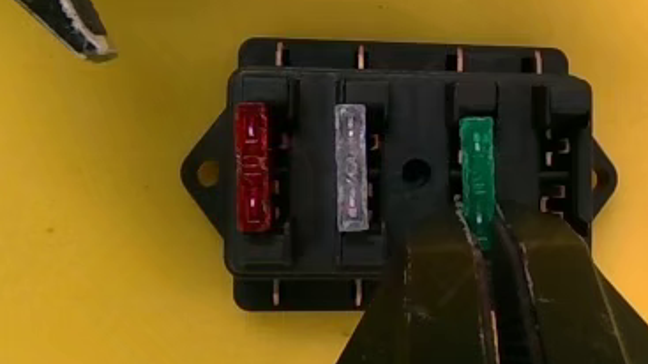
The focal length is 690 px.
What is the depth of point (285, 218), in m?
0.114
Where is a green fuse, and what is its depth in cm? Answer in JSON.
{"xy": [475, 179], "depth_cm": 11.2}
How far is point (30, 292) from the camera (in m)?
0.129
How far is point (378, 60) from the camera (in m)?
0.133
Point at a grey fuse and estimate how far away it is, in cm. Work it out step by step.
Position in the image: (354, 168)
Edges: (350, 104), (353, 231)
Size in the image = sqrt((353 - 350)^2 + (231 - 104)^2) = 127 px
Physical size: about 2.1 cm
Depth = focal length * physical size / size in the image = 690 * 2.1 / 127 = 11.4 cm
